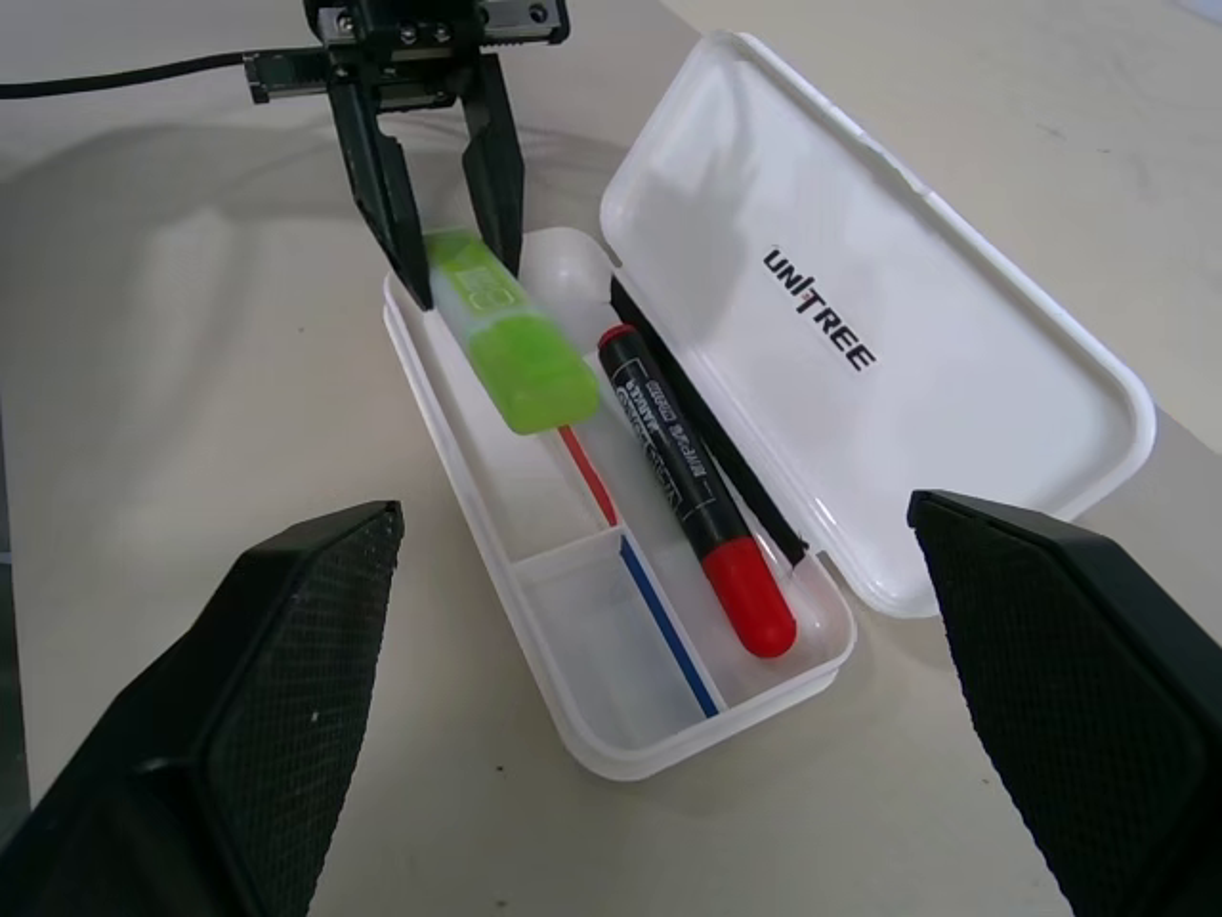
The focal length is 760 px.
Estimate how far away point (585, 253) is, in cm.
31.4
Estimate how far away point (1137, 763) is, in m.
0.061
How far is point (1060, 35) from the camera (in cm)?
49.7
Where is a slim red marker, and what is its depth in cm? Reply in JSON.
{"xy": [692, 488], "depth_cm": 23.2}
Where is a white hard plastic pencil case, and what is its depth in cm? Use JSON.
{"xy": [573, 660], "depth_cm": 21.5}
